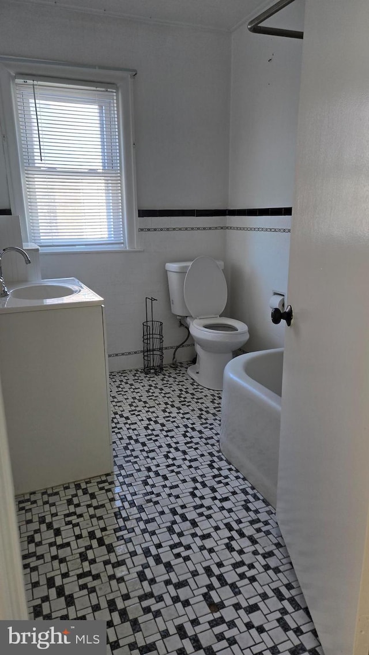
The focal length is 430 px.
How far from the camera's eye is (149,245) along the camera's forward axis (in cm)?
347

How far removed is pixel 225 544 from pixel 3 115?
2.89 metres

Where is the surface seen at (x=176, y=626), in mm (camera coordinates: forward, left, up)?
(1396, 25, -960)

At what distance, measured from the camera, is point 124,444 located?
246 cm

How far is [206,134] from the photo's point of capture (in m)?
3.46

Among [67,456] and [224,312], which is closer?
[67,456]

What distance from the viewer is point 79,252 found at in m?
3.27

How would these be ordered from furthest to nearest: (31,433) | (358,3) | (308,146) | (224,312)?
1. (224,312)
2. (31,433)
3. (308,146)
4. (358,3)

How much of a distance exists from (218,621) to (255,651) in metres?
0.14

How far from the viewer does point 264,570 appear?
1608mm

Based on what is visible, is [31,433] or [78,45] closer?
[31,433]

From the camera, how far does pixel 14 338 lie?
6.28 ft

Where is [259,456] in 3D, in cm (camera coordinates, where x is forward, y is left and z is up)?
(200, -35, -59)

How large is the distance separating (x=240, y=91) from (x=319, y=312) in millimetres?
2720

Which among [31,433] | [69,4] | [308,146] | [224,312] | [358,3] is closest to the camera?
[358,3]

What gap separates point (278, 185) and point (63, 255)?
1.61 m

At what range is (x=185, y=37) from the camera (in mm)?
3215

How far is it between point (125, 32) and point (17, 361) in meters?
2.51

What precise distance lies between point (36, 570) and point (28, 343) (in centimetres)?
90

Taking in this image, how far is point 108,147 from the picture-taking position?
128 inches

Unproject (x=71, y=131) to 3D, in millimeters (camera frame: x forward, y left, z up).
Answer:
(3111, 811, 1405)

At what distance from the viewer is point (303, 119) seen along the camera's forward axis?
4.21 ft

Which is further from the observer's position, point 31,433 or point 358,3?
point 31,433
